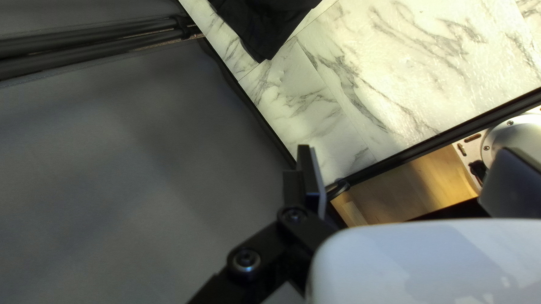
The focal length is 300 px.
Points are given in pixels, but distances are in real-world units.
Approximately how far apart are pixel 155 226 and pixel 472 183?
1.898ft

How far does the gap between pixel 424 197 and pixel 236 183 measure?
1.310ft

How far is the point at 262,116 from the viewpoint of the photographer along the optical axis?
0.684 meters

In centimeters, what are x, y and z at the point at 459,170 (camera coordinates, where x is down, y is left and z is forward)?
(1.8, -36.5, 60.4)

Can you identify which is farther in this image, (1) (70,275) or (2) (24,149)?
(2) (24,149)

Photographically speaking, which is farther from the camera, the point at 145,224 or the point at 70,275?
the point at 145,224

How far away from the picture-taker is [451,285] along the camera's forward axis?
6.7 cm

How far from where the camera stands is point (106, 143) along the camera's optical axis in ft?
1.324

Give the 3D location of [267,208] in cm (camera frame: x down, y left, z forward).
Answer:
(8.9, 0.9, 58.2)

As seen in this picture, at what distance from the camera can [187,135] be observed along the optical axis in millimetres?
517

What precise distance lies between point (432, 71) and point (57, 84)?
57.2cm

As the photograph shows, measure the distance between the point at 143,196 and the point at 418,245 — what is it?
388 mm

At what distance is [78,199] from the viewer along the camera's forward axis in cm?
34.5

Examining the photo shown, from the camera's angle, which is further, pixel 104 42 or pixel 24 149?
pixel 104 42

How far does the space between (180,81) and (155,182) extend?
22.5 cm

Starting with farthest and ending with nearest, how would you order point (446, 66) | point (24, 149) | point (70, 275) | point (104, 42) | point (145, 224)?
point (446, 66) → point (104, 42) → point (145, 224) → point (24, 149) → point (70, 275)

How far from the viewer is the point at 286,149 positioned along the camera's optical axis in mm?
701

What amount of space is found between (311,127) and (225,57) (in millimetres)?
235

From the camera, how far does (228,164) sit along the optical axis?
21.97 inches

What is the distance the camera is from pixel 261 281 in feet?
0.316

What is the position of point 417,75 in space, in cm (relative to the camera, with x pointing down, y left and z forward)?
(-15.2, -25.8, 54.9)

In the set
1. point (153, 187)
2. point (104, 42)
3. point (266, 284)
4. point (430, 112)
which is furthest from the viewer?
point (430, 112)

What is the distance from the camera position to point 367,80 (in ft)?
1.903
